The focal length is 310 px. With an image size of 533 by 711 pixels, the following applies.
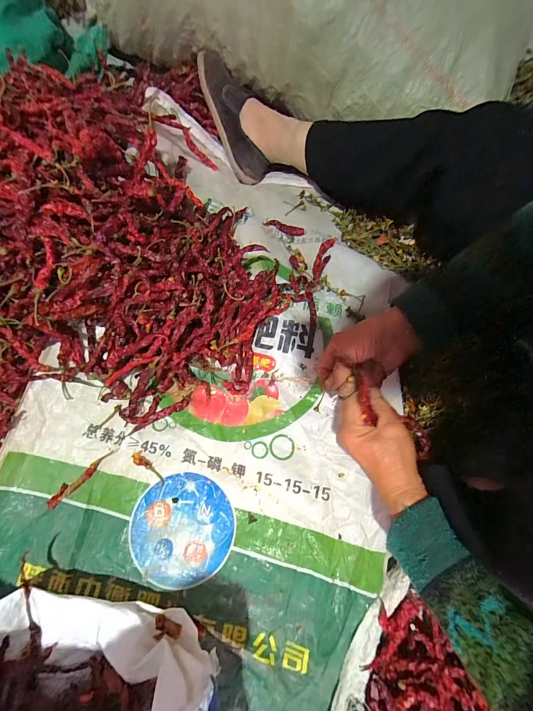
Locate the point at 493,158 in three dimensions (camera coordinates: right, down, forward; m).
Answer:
(0.403, -0.349, 0.549)

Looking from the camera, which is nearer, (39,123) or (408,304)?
(408,304)

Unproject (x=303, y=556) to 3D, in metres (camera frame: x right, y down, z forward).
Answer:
(0.050, 0.268, 0.414)

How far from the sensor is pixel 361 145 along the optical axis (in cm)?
52.9

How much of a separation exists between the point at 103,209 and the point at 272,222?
281mm

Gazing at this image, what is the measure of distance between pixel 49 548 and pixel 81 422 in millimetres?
171

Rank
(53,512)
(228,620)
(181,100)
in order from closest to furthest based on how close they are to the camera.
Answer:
(228,620)
(53,512)
(181,100)

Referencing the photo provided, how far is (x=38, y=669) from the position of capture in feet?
1.14

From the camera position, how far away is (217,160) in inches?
23.11

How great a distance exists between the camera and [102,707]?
0.33m

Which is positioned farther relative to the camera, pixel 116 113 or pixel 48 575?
pixel 116 113

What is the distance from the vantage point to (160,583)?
1.358 feet

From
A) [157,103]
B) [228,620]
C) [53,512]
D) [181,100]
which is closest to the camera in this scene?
[228,620]

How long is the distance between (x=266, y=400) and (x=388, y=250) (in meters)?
0.34

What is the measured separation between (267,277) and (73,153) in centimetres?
31.3

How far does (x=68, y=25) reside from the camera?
0.82 meters

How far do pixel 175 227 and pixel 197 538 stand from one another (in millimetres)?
461

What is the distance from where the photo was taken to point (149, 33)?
0.61 m

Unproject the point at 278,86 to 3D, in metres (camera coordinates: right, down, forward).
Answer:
(0.020, -0.460, 0.531)

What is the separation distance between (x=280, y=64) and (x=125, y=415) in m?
0.59

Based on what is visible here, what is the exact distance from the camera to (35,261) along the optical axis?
42.5cm

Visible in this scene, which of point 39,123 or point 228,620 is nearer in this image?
point 228,620

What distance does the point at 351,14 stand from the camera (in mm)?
439
